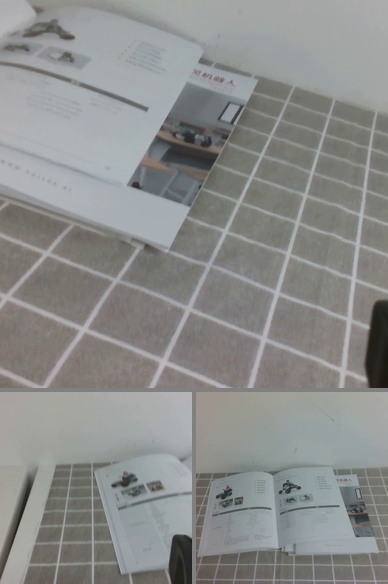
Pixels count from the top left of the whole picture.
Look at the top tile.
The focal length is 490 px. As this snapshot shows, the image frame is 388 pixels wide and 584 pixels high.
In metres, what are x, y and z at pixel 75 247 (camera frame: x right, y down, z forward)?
(-0.078, 0.036, 0.326)

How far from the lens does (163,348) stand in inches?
11.00

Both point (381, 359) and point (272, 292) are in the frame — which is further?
point (272, 292)

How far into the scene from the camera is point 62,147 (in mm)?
378

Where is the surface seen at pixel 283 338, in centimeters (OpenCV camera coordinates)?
(5.5, 8.9, 29.9)

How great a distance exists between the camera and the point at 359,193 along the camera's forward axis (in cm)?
43.3

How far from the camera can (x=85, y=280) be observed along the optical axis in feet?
1.008

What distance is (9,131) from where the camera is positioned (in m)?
0.379

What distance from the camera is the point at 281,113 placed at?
519mm

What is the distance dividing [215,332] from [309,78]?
0.361 meters

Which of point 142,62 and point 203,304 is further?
point 142,62

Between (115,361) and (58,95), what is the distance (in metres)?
0.248

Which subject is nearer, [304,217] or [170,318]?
[170,318]

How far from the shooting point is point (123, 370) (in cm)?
26.5

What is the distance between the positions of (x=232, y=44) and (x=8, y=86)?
0.255 metres

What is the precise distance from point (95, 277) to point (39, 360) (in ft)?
0.208

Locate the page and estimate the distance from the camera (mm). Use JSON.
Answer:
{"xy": [60, 90], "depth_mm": 435}

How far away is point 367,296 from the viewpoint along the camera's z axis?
1.113 feet
